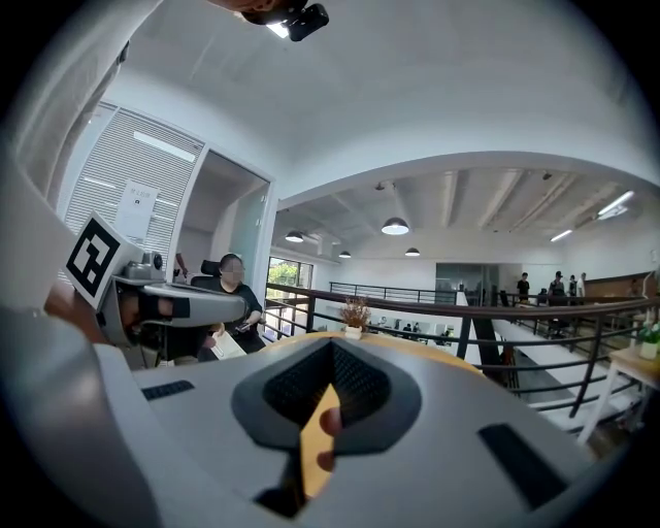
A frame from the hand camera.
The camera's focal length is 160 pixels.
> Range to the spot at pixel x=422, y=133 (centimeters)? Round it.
Looks like 86cm.
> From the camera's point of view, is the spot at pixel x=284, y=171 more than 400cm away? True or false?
false
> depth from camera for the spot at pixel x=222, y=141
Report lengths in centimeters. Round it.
Looks like 105cm.
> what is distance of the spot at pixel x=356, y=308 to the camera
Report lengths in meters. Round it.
About 0.81m from the camera.
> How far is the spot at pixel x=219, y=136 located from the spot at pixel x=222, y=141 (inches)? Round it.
It comes to 2in.
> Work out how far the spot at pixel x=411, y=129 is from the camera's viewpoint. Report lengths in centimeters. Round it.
The camera is 91cm from the spot at pixel x=411, y=129.
